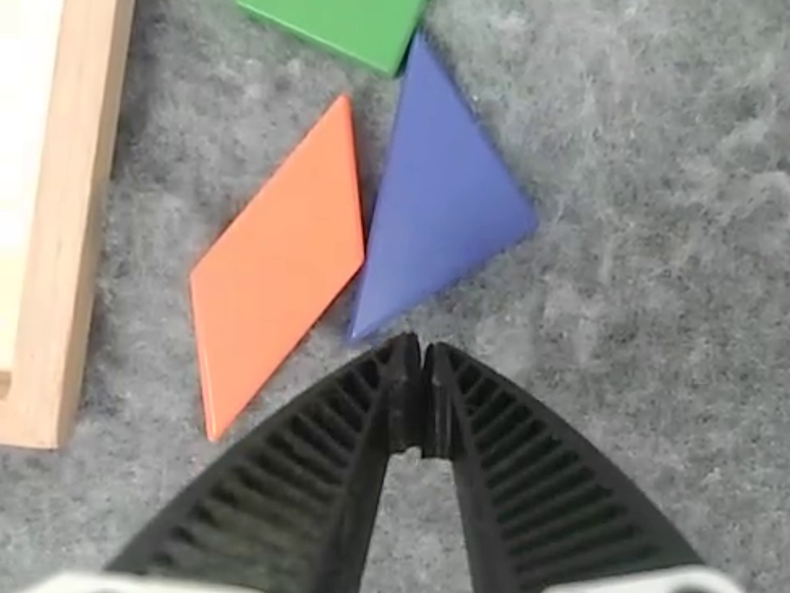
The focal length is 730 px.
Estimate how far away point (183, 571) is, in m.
0.080
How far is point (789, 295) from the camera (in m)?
0.172
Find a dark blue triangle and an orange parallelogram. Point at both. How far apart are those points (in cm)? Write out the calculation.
Dark blue triangle: pixel (452, 208), depth ≈ 15.5 cm
Orange parallelogram: pixel (287, 256), depth ≈ 15.3 cm
Gap in the image plane ≈ 3.6 cm
Depth gap = 15.5 - 15.3 = 0.2 cm
Distance = sqrt(gap in the image plane^2 + depth gap^2) = sqrt(3.6^2 + 0.2^2) = 3.6 cm
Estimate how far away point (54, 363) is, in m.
0.147
